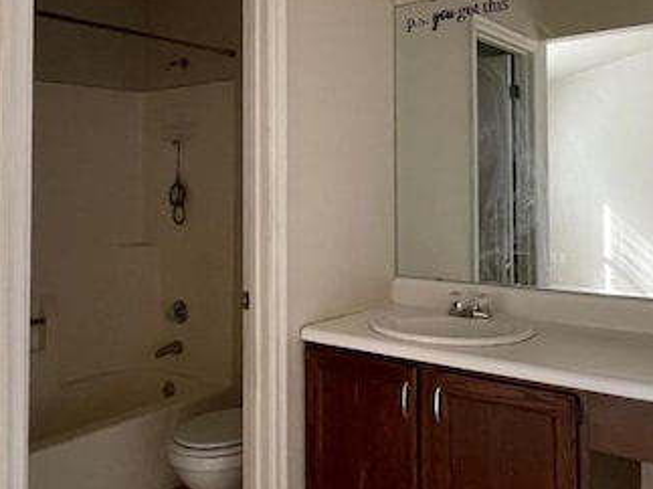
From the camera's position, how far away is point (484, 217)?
7.49ft

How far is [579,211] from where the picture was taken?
2.06m

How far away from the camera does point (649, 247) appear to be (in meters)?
1.90

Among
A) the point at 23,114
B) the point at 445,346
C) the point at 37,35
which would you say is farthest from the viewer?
the point at 37,35

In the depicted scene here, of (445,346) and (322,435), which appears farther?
(322,435)

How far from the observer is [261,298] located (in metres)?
2.05

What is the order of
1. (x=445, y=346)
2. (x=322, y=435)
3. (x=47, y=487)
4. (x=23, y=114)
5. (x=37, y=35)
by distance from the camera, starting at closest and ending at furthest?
(x=23, y=114) < (x=445, y=346) < (x=322, y=435) < (x=47, y=487) < (x=37, y=35)

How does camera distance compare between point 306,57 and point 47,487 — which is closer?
point 306,57

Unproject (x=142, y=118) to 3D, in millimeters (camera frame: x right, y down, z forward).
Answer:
(-1095, -775, 3811)

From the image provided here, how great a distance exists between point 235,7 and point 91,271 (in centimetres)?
166

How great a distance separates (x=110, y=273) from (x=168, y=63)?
1.25 meters

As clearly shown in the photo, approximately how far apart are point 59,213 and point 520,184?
249 cm

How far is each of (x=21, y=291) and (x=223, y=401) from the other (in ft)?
5.97

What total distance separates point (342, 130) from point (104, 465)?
5.54 feet

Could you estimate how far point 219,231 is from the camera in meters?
3.46

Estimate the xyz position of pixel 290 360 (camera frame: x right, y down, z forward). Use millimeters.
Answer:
(-109, 366, 2108)

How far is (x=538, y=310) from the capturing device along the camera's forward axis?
2139 millimetres

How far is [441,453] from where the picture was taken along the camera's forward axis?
5.93 feet

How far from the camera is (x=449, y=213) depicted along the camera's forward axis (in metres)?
2.36

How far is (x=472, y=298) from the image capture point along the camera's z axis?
2255 millimetres

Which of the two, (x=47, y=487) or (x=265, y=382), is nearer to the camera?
(x=265, y=382)

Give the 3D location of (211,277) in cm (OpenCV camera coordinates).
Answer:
(-61, 16, 351)

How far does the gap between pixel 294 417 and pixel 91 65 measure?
8.04ft
